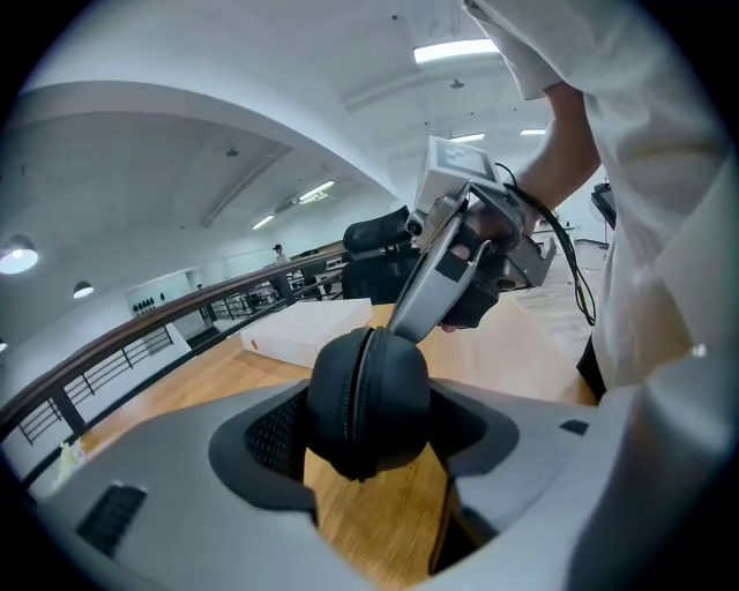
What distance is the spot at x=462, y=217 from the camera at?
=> roughly 11.6 cm
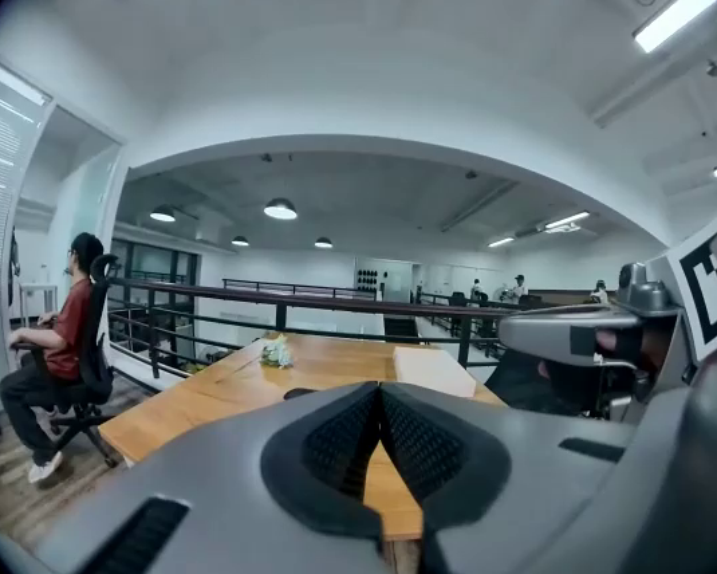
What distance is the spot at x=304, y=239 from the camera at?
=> roughly 584.1 cm
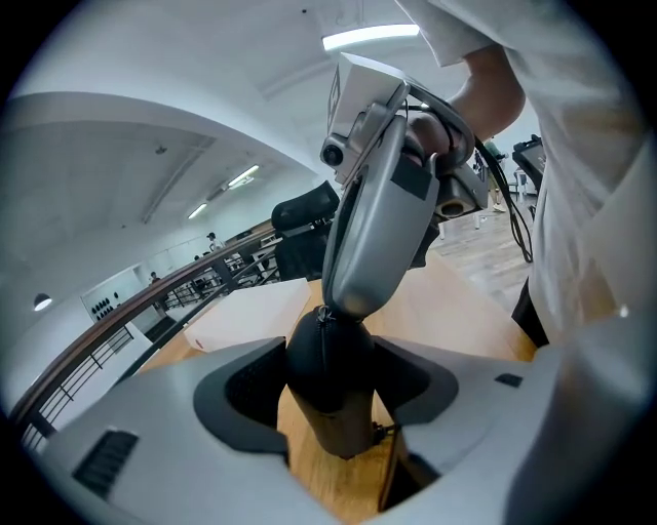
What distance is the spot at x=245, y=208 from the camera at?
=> roughly 453.8 cm
